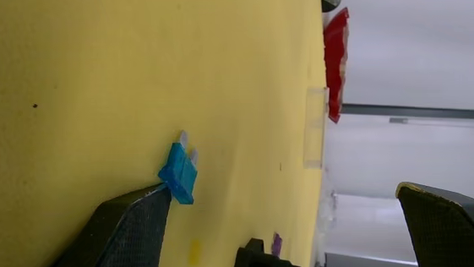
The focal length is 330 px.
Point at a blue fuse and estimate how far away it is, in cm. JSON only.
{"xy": [178, 173], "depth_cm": 10.5}
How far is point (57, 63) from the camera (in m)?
0.065
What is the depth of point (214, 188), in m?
0.145
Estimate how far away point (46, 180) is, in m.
0.064
